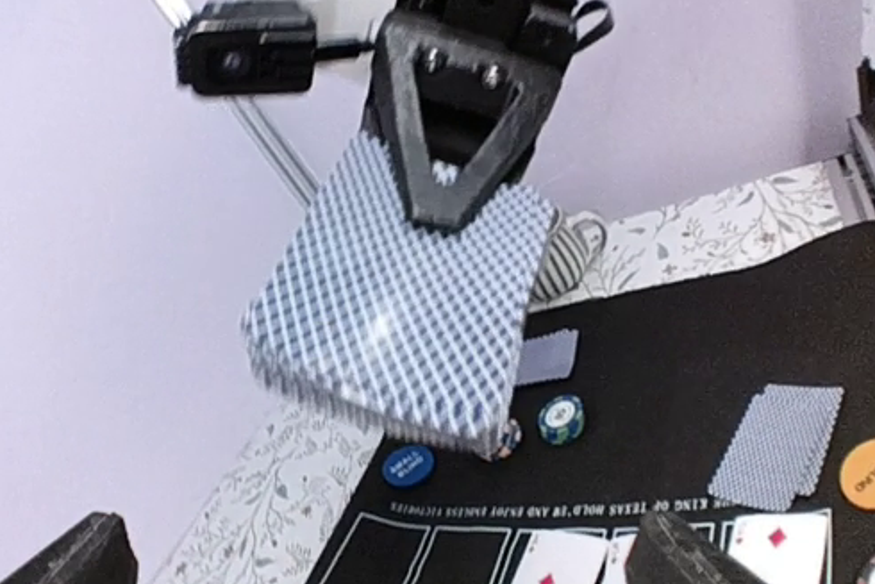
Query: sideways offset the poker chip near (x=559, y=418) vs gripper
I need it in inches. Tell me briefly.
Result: 5.7 inches to the right, approximately.
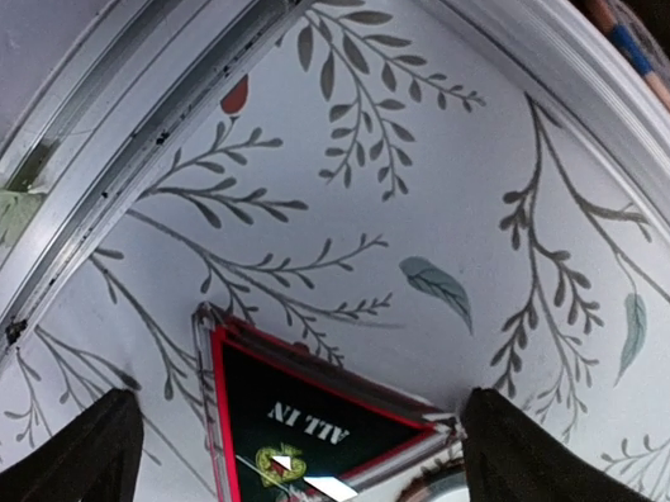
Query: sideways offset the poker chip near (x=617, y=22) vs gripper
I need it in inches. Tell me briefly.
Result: 2.3 inches to the right, approximately.
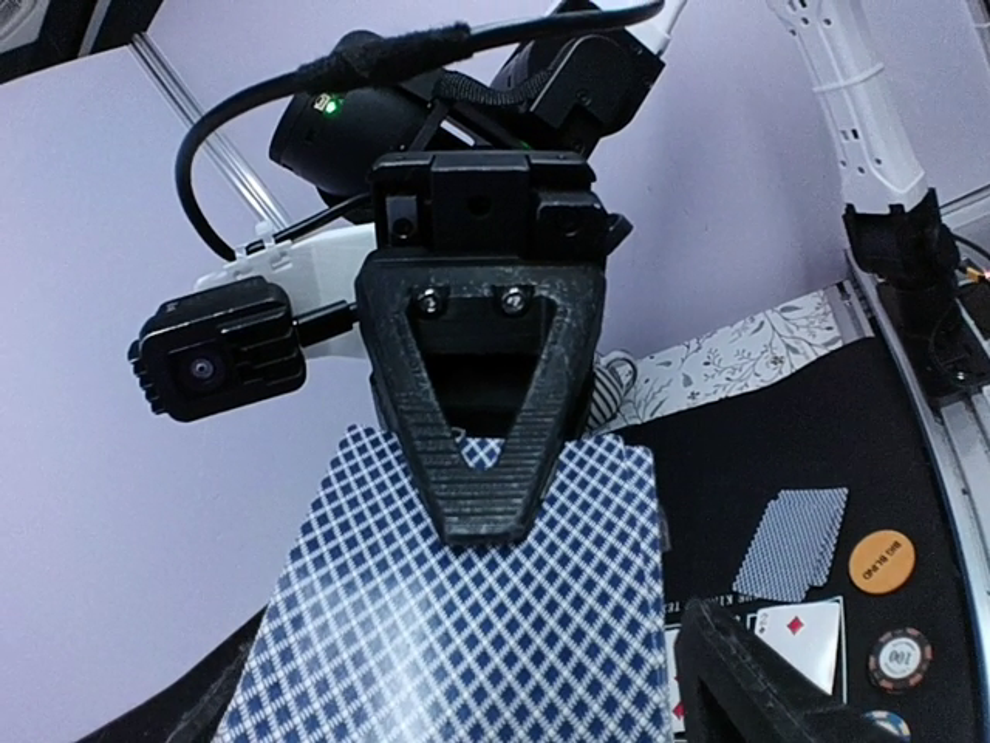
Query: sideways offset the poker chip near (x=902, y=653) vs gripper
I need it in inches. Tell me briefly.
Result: 9.5 inches to the right, approximately.
